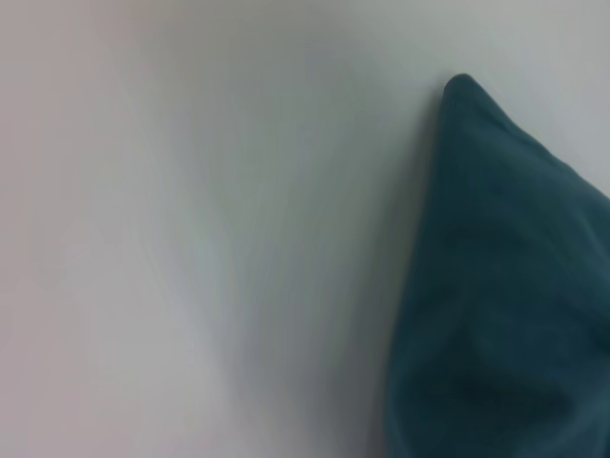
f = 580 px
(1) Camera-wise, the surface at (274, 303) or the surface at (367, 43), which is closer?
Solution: the surface at (274, 303)
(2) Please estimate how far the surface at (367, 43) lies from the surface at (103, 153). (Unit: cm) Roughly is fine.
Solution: roughly 14 cm
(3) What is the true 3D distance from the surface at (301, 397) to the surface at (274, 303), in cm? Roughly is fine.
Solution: roughly 4 cm
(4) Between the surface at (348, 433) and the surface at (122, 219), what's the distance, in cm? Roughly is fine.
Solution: roughly 12 cm
